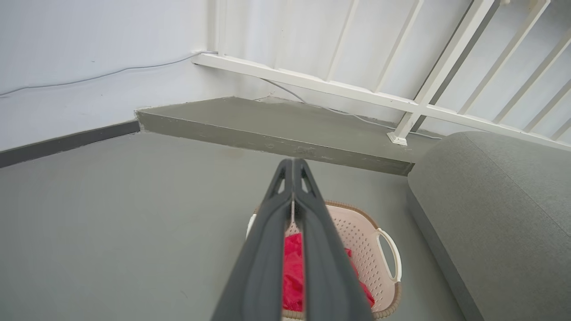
* **the point at (491, 92) or the point at (53, 72) in front:** the point at (53, 72)
* **viewer distance to the basket located at (361, 232):** 51.2 cm
* **camera range to the point at (147, 132):** 75.1 cm
* **the point at (346, 115) z-depth:** 104.1 cm
* **the point at (360, 110)/the point at (347, 56) farther from lens:** the point at (360, 110)
* **the point at (510, 112) range from camera:** 86.3 cm
